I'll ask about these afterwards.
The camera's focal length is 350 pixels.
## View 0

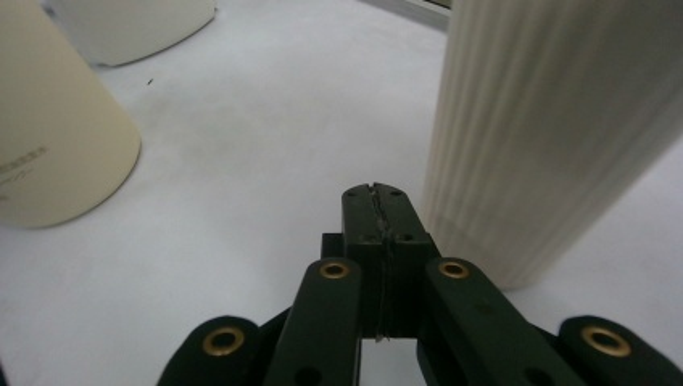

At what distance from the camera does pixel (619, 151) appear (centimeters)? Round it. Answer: about 8 cm
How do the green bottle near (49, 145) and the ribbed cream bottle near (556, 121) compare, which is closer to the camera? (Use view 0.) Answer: the ribbed cream bottle
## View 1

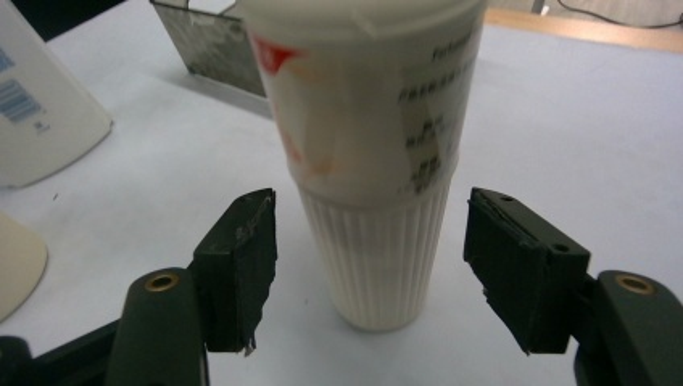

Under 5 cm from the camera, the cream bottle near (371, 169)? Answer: nope
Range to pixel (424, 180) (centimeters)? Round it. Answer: about 11 cm
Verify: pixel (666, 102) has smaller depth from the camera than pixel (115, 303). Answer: nope
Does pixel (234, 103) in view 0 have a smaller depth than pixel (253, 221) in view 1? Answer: nope
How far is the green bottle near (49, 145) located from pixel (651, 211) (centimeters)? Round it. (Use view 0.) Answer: about 25 cm
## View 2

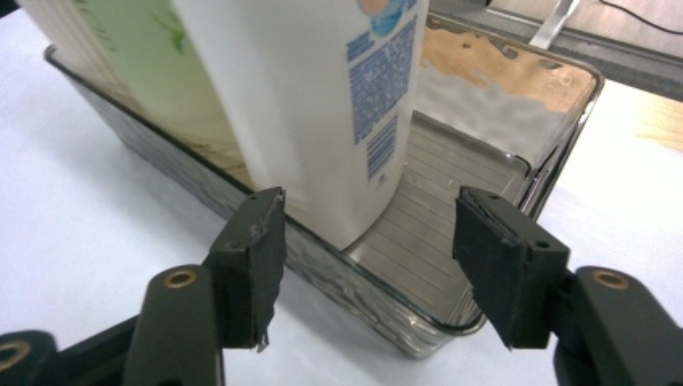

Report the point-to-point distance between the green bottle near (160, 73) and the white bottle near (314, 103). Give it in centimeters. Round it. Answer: about 7 cm
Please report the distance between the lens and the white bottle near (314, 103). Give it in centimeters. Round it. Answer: about 11 cm
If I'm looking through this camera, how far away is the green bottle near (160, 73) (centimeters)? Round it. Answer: about 13 cm
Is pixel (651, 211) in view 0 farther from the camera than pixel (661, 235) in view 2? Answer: nope
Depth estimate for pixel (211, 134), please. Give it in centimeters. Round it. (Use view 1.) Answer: about 31 cm
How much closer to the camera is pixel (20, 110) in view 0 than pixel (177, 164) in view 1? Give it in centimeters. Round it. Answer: 16 cm
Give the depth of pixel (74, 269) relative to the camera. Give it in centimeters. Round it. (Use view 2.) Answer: about 21 cm
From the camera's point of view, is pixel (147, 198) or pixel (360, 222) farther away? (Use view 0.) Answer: pixel (147, 198)
